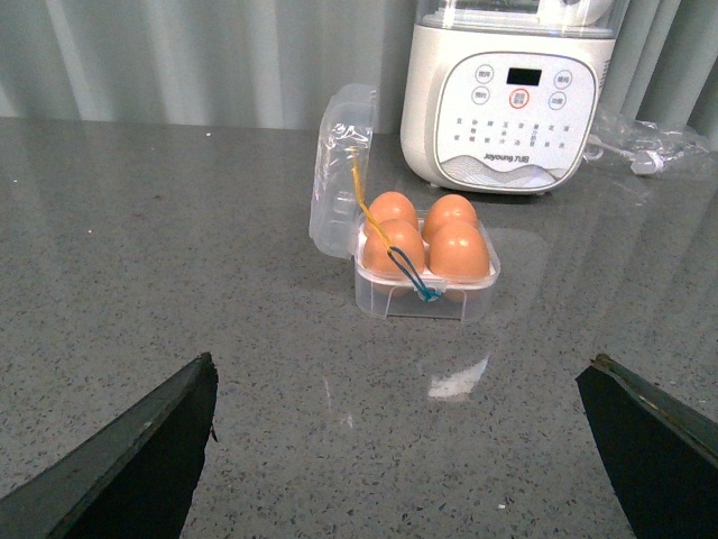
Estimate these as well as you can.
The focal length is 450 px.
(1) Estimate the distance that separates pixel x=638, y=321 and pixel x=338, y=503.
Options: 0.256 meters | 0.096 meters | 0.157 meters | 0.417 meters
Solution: 0.256 meters
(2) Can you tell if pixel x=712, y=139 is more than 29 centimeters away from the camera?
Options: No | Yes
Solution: Yes
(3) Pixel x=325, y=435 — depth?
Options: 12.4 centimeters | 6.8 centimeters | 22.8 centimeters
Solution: 22.8 centimeters
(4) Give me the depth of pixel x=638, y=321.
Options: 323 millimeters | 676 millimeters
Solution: 323 millimeters
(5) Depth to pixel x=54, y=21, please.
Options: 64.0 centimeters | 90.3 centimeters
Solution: 64.0 centimeters
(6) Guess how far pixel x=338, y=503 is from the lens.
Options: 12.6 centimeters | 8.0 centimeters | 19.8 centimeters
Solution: 19.8 centimeters
